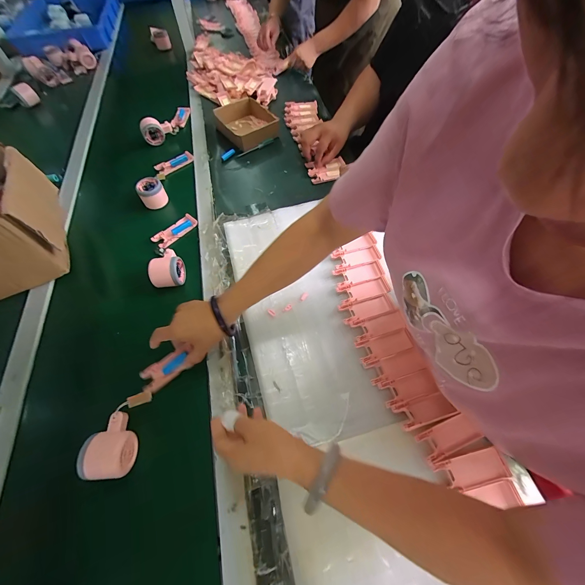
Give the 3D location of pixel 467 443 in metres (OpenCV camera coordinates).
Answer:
(0.258, 0.221, 0.400)

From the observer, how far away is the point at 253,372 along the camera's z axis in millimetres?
473

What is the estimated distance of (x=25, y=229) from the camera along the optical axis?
0.469 metres

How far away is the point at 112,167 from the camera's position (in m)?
0.770

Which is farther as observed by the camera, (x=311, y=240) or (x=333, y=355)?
(x=333, y=355)

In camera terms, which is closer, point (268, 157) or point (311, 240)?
point (311, 240)

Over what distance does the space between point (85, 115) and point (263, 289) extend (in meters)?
1.064

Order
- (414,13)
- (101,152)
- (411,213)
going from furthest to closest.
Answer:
(101,152) > (414,13) > (411,213)

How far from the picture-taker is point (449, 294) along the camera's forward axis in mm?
248

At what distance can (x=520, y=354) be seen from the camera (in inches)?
8.11

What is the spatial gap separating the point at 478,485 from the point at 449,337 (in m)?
0.261

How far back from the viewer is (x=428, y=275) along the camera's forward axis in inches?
10.51

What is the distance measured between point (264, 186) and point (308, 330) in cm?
42.7

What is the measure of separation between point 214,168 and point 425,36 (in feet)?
2.120

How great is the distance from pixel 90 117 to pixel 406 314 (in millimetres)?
1243

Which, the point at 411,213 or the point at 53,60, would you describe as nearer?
the point at 411,213

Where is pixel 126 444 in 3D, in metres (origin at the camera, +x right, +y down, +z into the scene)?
(-0.239, 0.219, 0.392)

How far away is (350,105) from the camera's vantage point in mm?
761

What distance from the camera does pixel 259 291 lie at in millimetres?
419

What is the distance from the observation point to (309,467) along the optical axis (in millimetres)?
291

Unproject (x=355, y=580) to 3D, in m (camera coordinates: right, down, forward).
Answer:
(0.076, 0.352, 0.333)

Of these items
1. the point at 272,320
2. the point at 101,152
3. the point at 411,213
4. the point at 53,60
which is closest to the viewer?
the point at 411,213

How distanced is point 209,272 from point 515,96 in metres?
0.528
